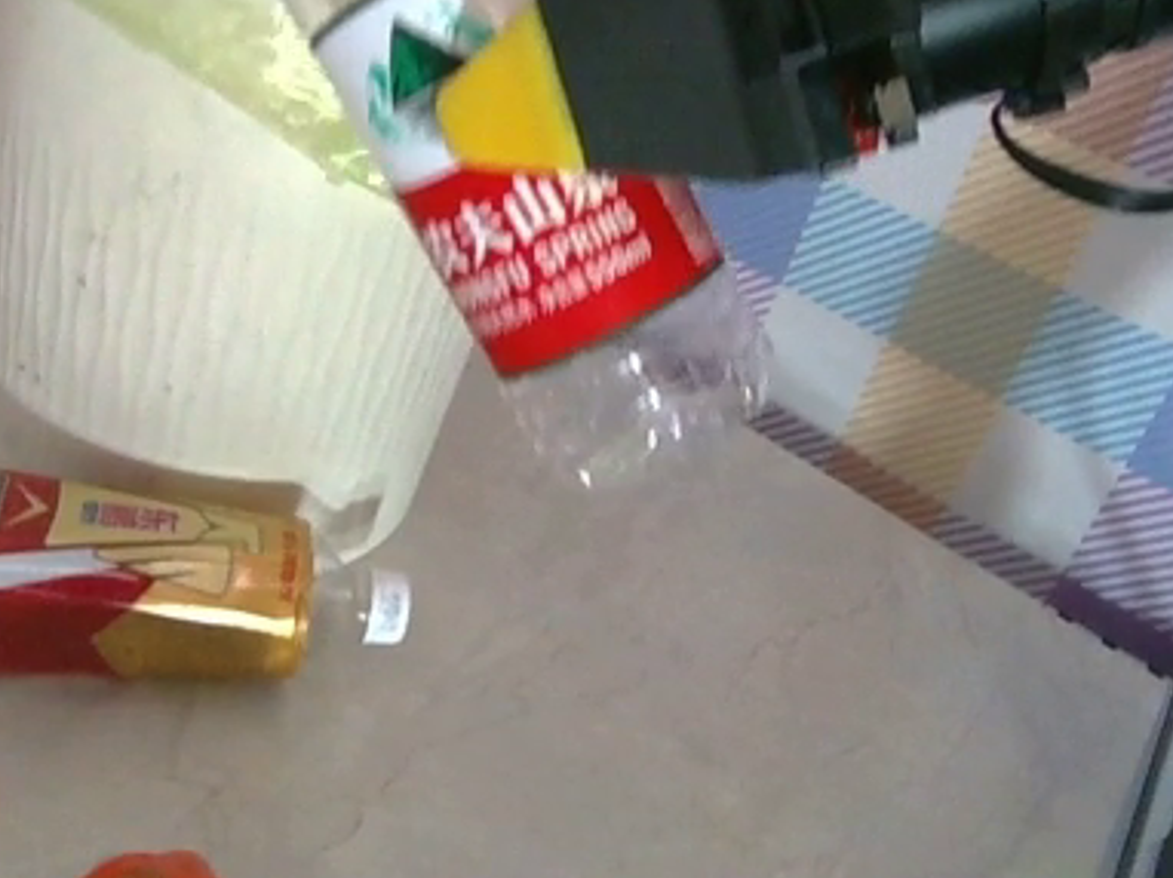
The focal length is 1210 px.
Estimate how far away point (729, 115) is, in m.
0.23
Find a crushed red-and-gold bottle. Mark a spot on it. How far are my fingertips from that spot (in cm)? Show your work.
Where the fingertips would meet: pixel (582, 770), depth: about 9.3 cm
Crushed red-and-gold bottle: pixel (115, 572), depth: about 44.0 cm
Forward = object depth - fingertip depth = 44.0 - 9.3 = 34.7 cm
Right of the fingertips: about -16.8 cm
Down from the fingertips: about 5.9 cm
Straight-line distance = sqrt(forward^2 + right^2 + down^2) = sqrt(34.7^2 + (-16.8)^2 + 5.9^2) = 39.0 cm
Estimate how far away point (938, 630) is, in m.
0.69
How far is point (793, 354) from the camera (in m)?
0.90
